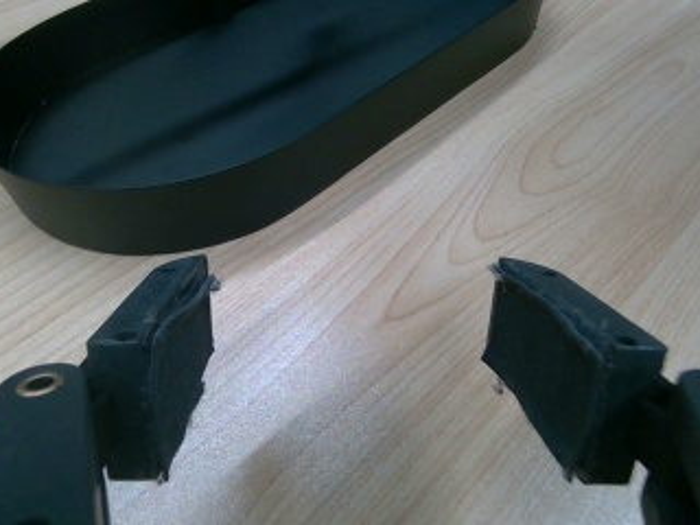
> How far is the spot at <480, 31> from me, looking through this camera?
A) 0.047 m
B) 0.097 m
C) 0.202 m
C) 0.202 m
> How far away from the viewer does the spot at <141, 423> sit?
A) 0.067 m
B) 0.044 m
A) 0.067 m
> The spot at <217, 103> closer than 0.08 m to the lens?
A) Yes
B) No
B) No
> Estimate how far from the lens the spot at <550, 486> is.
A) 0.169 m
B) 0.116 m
B) 0.116 m
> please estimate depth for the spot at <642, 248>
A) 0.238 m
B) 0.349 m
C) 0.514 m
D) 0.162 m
D) 0.162 m
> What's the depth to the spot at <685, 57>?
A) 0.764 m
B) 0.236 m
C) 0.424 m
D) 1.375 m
B) 0.236 m
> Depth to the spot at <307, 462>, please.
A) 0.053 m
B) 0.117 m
B) 0.117 m
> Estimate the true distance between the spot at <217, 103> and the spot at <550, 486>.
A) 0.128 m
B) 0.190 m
B) 0.190 m
